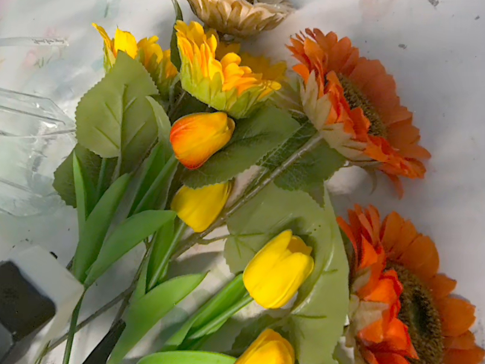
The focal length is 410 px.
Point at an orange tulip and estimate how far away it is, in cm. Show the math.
Position in the image: (200, 131)
Edge pixels: (175, 155), (224, 113)
Apparent size = √((224 - 175)² + (155 - 113)²) = 65 px
Real size ≈ 4.2 cm
Distance from the camera = focal length × real size / apparent size = 410 × 4.2 / 65 = 26.5 cm
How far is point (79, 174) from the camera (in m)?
0.34
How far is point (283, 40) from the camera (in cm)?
31.9
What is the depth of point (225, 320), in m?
0.29
